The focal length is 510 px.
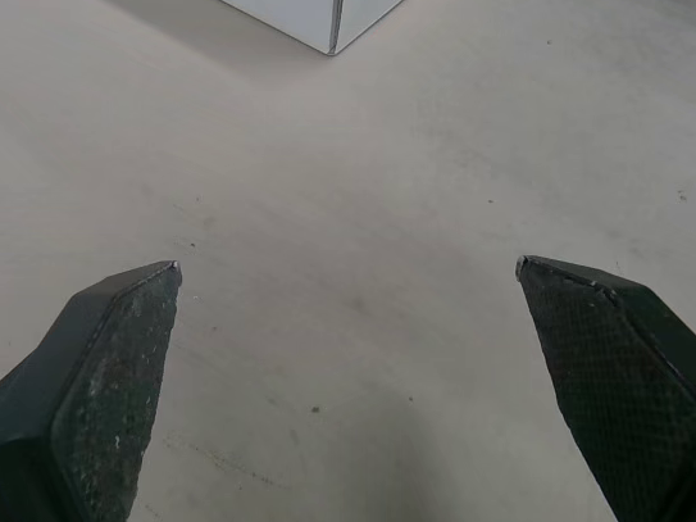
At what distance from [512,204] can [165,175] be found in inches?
5.32

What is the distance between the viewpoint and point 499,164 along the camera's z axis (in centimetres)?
21.2

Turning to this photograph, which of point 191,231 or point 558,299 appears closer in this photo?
point 558,299

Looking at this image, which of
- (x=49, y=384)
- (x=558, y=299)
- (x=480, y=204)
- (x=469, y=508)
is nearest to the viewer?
(x=49, y=384)

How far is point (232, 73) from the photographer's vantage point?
0.740 ft

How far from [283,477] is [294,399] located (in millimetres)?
22

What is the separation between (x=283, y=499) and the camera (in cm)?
13.6

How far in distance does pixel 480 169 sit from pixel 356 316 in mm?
87

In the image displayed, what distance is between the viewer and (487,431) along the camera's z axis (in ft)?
0.48

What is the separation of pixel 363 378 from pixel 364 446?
0.065ft

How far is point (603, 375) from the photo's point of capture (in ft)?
0.25

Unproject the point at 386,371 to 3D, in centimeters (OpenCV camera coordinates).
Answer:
(1.2, 3.4, 15.8)

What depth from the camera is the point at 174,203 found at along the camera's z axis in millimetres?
184

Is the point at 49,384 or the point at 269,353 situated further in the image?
the point at 269,353

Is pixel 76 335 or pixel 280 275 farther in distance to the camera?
pixel 280 275

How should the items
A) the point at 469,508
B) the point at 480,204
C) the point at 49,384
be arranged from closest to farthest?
the point at 49,384 < the point at 469,508 < the point at 480,204

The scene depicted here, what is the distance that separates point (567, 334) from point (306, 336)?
3.57 inches

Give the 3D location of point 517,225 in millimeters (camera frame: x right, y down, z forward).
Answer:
(64, -14, 195)

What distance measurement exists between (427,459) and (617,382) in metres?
0.08

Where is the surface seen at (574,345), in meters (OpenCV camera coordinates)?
(0.037, 0.014, 0.085)

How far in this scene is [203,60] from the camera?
0.23 metres

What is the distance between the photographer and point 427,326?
0.17m

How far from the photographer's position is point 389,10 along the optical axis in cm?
25.8
